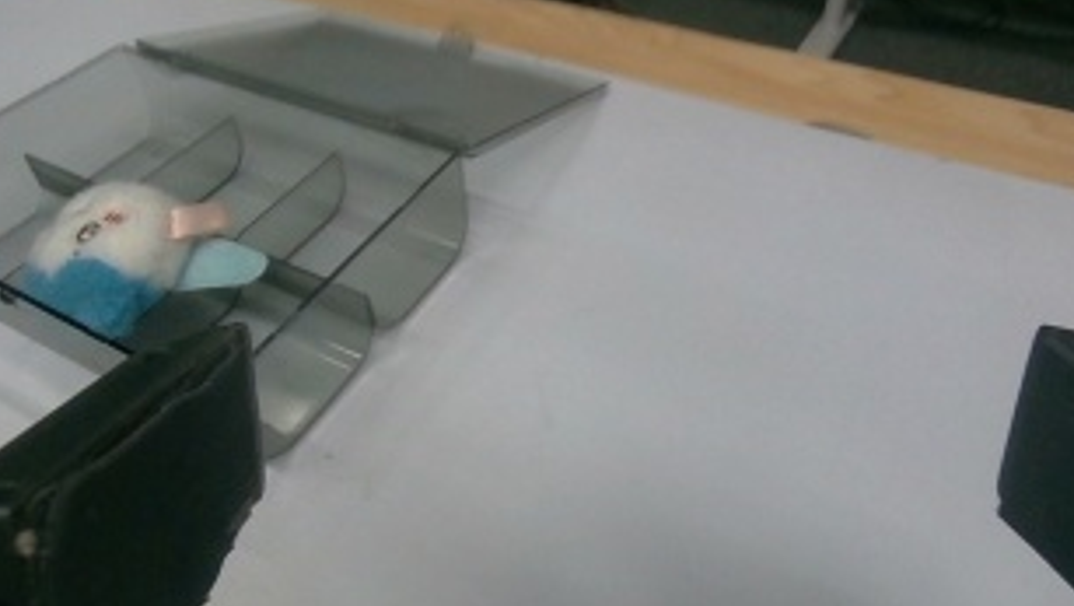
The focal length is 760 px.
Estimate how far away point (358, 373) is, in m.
0.262
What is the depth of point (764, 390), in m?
0.254
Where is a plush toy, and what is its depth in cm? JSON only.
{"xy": [124, 250], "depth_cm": 23.8}
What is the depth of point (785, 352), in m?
0.265
